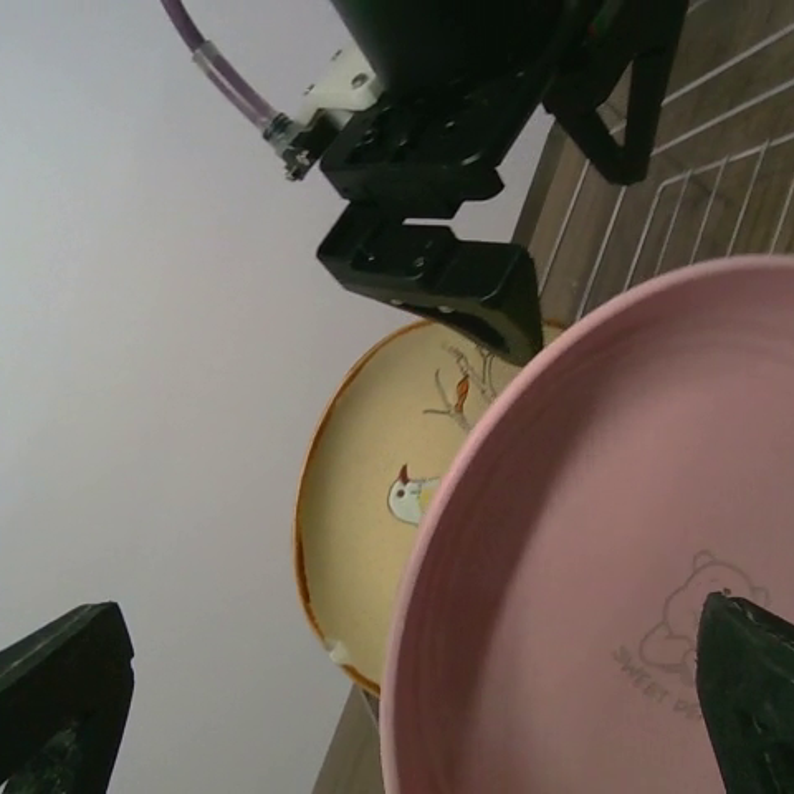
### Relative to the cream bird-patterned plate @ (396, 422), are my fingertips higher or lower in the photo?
lower

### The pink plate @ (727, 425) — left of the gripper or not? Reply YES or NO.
NO

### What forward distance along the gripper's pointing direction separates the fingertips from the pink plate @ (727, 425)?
approx. 90 mm

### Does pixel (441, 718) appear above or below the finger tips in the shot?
below

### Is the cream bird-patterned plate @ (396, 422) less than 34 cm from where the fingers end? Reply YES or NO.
YES

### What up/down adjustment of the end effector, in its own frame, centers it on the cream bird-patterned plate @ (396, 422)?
68 mm down

